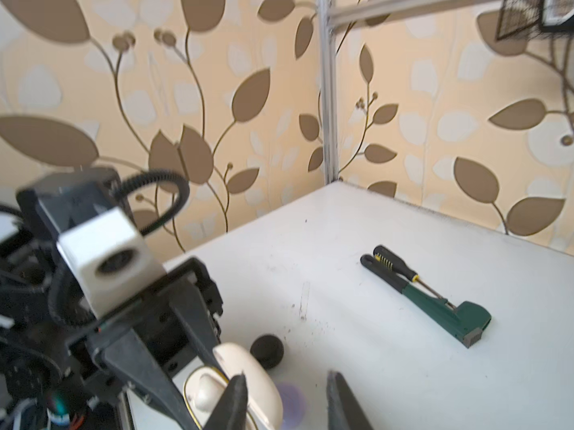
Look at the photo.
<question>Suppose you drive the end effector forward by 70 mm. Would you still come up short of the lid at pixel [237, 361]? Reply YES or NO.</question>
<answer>NO</answer>
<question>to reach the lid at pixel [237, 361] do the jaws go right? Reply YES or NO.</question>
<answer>NO</answer>
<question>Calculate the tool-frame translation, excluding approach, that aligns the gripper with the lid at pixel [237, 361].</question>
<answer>left: 28 mm; down: 45 mm</answer>
